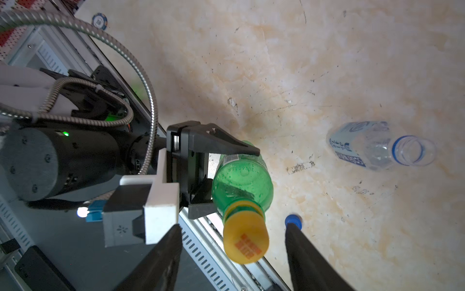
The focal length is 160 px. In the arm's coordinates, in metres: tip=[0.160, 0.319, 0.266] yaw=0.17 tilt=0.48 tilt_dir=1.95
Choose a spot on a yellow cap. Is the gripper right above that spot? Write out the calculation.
Yellow cap: pixel (245, 242)
Going straight down, the gripper lands at: (235, 236)
Offset right in the image ≈ 0.006 m
Offset up in the image ≈ -0.001 m
Image right, in the arm's axes = (cos(yaw), sin(yaw)) = (cos(0.17), sin(0.17)) = (0.986, 0.169)
Image up, in the arm's axes = (-sin(yaw), cos(yaw)) = (-0.169, 0.986)
Move = offset right * image right + offset up * image up = 0.006 * (0.986, 0.169) + (-0.001) * (-0.169, 0.986) = (0.006, 0.000) m
New position = tip + move = (0.160, 0.319) + (0.006, 0.000) = (0.166, 0.319) m
Distance to move = sqrt(0.006^2 + 0.000^2) = 0.006 m
Lined up (within 0.02 m)? 0.006 < 0.02, so yes
